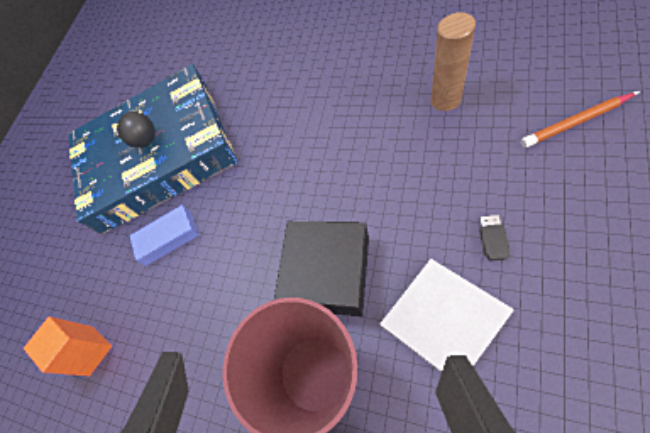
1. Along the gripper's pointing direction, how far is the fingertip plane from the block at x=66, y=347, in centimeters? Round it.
About 14 centimeters, forward only.
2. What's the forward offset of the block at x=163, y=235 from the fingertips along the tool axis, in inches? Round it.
10 inches along the approach axis.
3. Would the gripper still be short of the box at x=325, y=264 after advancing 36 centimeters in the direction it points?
No
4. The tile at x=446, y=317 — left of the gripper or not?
No
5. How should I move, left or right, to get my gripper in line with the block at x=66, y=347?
Left, judging by the image.
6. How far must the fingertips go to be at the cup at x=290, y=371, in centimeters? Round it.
Looks like 18 centimeters.
